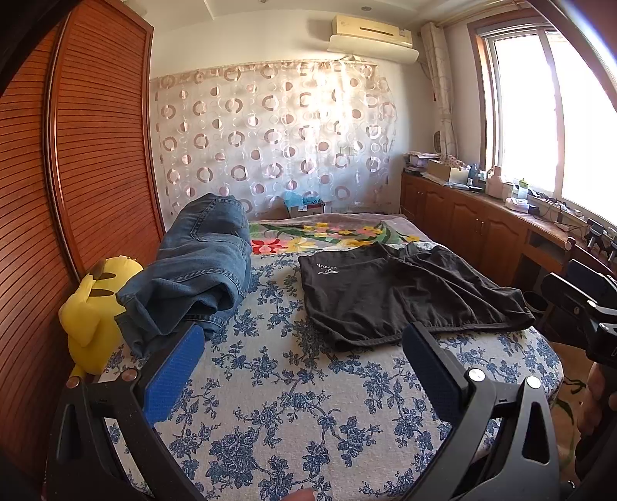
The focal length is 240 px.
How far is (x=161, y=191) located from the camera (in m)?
1.979

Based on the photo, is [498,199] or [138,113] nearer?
[138,113]

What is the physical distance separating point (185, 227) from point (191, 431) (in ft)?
1.067

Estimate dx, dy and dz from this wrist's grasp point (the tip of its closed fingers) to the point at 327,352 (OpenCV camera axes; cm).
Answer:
(3.2, 8.4, 15.4)

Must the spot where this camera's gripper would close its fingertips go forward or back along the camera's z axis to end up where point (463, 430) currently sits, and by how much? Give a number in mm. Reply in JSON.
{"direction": "back", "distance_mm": 90}

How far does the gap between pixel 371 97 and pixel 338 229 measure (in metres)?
1.468

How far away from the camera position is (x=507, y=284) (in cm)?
109.5

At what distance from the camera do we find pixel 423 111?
1.886m

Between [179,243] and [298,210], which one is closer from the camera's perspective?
[179,243]

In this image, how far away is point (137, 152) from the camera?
91.4cm

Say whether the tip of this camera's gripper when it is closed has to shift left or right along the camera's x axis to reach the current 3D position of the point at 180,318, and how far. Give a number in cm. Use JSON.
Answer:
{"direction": "left", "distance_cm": 13.6}

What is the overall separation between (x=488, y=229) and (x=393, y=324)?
4.833 feet

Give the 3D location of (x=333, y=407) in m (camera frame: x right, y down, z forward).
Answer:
(0.033, 0.156, 0.216)

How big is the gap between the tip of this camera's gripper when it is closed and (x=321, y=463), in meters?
0.155

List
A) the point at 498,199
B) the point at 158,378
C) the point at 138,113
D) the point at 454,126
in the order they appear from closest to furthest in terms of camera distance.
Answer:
1. the point at 158,378
2. the point at 138,113
3. the point at 498,199
4. the point at 454,126

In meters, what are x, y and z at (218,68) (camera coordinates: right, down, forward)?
(-0.759, -1.712, 1.531)

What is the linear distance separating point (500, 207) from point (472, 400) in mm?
1663

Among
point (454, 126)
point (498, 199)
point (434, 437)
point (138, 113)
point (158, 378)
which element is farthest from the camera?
point (454, 126)

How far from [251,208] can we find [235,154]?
21.20 inches

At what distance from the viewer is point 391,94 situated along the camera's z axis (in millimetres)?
1802

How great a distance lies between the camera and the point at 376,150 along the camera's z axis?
6.717 ft

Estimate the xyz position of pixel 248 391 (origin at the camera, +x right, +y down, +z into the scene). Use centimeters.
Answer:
(-6.1, 14.9, 23.4)

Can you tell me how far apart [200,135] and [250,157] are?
524 mm

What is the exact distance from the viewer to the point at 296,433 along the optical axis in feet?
0.621

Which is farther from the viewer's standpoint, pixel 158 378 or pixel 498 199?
pixel 498 199

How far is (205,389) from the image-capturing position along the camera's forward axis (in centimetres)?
23.1

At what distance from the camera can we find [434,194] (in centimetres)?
175.2
